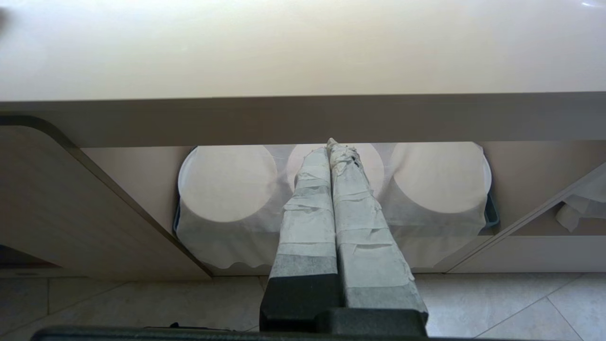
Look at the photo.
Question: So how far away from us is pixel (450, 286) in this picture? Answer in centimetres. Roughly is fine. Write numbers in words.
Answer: One hundred eight centimetres.

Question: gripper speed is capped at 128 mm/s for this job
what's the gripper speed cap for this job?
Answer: the gripper speed is capped at 128 mm/s.

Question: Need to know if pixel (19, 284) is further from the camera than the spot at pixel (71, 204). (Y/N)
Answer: Y.

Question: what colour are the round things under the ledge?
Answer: white or cream

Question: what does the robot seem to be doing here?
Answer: reaching under a ledge towards round items

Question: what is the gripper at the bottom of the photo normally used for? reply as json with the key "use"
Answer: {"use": "grasping and holding objects"}

